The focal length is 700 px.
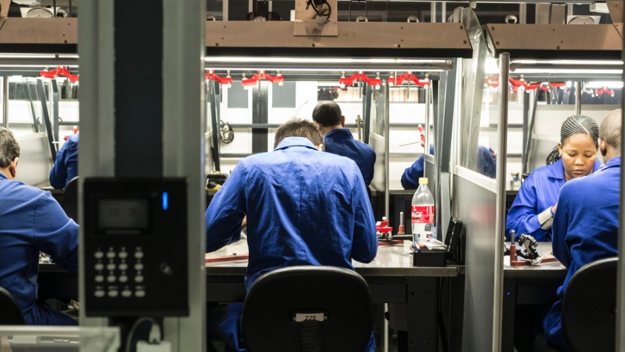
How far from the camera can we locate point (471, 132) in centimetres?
313

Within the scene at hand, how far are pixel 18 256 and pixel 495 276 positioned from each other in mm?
1724

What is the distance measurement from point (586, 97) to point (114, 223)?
20.7 feet

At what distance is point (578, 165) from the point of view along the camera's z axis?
136 inches

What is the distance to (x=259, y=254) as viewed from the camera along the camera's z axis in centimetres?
247

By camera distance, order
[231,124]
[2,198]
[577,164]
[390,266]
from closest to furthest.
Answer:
1. [2,198]
2. [390,266]
3. [577,164]
4. [231,124]

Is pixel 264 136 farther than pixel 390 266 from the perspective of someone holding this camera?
Yes

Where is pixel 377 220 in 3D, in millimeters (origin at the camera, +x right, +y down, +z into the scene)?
(467, 320, 4988)

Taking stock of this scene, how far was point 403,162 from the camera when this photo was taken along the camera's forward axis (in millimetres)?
6039

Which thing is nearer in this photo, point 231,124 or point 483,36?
point 483,36

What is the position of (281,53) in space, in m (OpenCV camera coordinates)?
(-0.12, -0.49, 2.79)

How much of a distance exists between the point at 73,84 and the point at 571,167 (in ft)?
12.3

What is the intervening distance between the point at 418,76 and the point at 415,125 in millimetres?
1676

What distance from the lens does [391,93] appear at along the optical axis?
5240mm

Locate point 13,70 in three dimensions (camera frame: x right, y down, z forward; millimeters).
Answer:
(-2072, -733, 4798)

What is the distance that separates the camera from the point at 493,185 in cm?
269

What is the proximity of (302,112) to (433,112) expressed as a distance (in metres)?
1.85

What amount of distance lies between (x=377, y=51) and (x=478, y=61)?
49 cm

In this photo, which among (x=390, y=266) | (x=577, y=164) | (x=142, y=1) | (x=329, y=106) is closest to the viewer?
(x=142, y=1)

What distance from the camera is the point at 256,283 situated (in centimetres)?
213

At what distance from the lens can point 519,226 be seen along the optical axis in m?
3.40

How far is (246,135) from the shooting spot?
573 centimetres

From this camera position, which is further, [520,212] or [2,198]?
[520,212]
